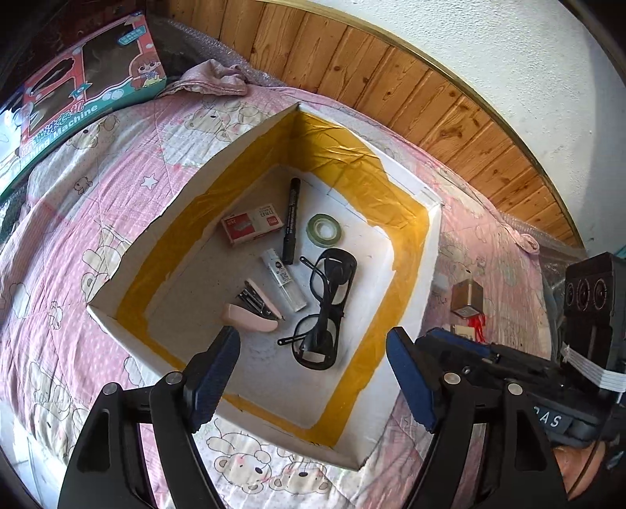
is a 1.5 in opening between the fingers wide enough for the tape roll?
=> nope
In the wrist camera's frame, what's the left/right, up/down and forward/back translation from the tape roll at x=322, y=228 to the black marker at x=294, y=190?
=> left: 1.6 in, up: 2.2 in, back: 0.1 in
